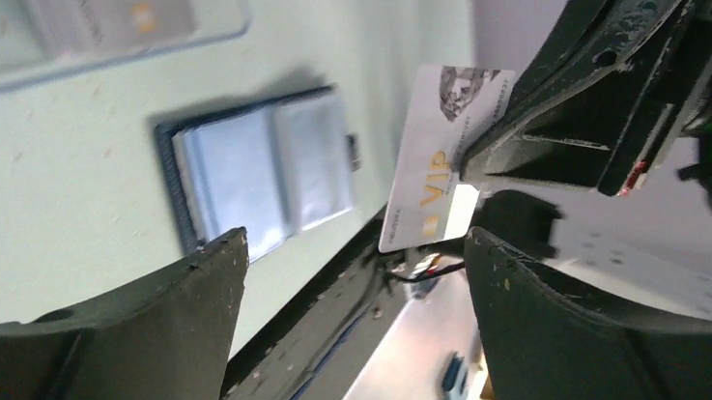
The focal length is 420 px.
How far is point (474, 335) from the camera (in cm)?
78.8
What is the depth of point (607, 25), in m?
0.187
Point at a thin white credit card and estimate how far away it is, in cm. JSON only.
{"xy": [460, 98], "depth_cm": 17.0}
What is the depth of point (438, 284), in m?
0.594
